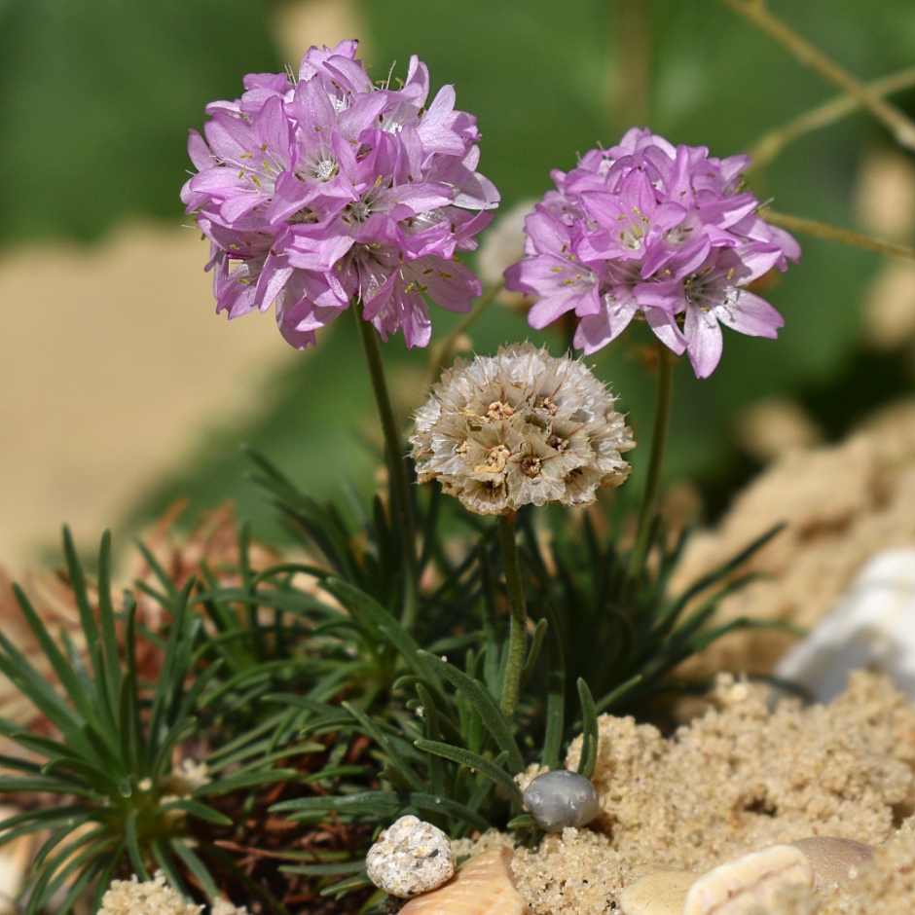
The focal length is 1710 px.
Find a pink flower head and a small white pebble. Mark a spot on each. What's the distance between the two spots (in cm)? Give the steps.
Pink flower head: pixel (340, 197), depth ≈ 10.4 cm
Small white pebble: pixel (410, 859), depth ≈ 11.2 cm
Difference in the image plane ≈ 4.2 cm
Depth difference = 11.2 − 10.4 = 0.8 cm
Straight-line distance = √(difference in the image plane² + depth difference²) = √(4.2² + 0.8²) = 4.3 cm
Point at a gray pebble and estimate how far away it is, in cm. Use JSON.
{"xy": [561, 800], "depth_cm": 11.5}
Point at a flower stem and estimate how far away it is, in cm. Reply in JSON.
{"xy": [392, 464], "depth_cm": 12.3}
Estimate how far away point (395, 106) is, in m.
0.109
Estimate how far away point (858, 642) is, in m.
0.155
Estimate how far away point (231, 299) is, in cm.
11.1
